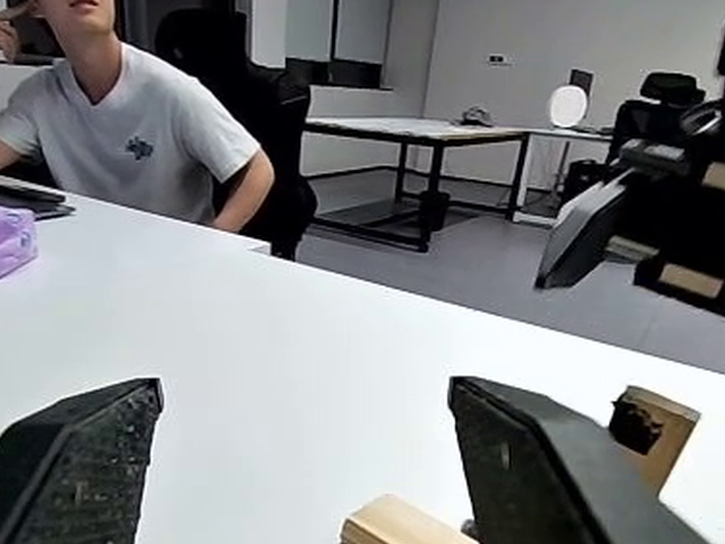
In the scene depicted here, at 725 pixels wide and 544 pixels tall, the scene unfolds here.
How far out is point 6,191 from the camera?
961 mm

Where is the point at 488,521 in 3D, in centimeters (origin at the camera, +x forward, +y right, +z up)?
(8.3, 1.8, -3.6)

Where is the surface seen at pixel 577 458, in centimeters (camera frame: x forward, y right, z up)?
(6.6, 2.4, -2.1)

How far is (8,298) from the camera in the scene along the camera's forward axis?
1.879 feet

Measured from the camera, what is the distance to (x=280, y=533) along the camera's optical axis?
298 millimetres

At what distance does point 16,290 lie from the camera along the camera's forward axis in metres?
0.593

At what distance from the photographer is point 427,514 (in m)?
0.326

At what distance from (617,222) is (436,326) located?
1.222 ft

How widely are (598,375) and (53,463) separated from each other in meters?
0.530

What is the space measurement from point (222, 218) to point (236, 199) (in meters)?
0.049

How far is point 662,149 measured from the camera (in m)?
0.246

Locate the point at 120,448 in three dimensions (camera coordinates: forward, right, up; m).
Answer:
(0.078, -0.035, -0.025)

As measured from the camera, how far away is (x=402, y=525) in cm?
28.9

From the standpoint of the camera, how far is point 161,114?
3.633 ft

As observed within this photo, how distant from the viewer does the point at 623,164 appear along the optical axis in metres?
0.248
